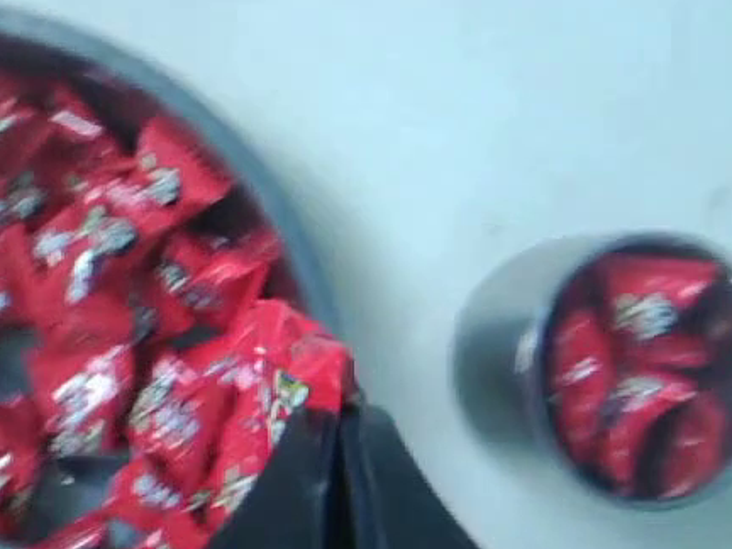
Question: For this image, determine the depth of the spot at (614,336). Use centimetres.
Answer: Close to 23.7 centimetres.

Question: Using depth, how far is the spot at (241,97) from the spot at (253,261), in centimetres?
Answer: Roughly 5.8 centimetres in a straight line.

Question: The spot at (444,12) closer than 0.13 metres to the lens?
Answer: No

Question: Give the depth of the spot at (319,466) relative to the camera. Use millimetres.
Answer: Looks like 97 millimetres.

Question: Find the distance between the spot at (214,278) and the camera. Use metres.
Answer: That's 0.246 metres.

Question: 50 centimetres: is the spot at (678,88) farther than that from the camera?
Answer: No

